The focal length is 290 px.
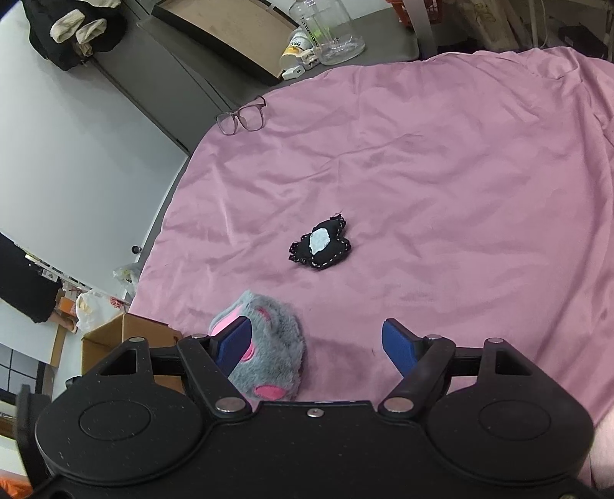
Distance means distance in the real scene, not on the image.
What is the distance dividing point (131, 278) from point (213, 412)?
1320 millimetres

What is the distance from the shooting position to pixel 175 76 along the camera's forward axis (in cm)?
100.7

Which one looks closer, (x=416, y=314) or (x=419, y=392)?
(x=419, y=392)

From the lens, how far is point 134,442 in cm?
3.8

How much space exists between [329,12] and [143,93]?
1.172m

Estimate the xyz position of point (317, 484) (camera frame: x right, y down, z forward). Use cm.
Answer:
(0.0, 3.8, 3.6)

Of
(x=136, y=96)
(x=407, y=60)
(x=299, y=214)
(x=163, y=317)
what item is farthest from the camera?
(x=136, y=96)

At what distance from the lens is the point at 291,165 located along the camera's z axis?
37.9cm

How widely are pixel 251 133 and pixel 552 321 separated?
1.622ft

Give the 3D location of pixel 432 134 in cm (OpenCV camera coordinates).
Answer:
(13.4, -13.6, 28.9)

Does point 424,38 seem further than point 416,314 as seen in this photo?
Yes

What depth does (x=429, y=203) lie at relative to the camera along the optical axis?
0.837ft

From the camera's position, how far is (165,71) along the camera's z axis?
97.4cm

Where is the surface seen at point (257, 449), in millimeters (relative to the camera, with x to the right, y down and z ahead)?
(-11, 37, 44)

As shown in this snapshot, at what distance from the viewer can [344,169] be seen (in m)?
0.330

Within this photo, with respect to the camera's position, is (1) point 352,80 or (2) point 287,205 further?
(1) point 352,80

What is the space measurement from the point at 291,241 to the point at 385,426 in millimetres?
280

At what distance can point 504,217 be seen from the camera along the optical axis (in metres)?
0.211

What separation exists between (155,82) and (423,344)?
1.502 metres

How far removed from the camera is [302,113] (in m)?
0.424

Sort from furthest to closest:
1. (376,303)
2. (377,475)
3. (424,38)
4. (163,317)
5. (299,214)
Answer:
1. (424,38)
2. (163,317)
3. (299,214)
4. (376,303)
5. (377,475)

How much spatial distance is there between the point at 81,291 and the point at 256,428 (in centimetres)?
194.6

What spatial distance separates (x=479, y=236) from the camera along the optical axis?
21.5 centimetres
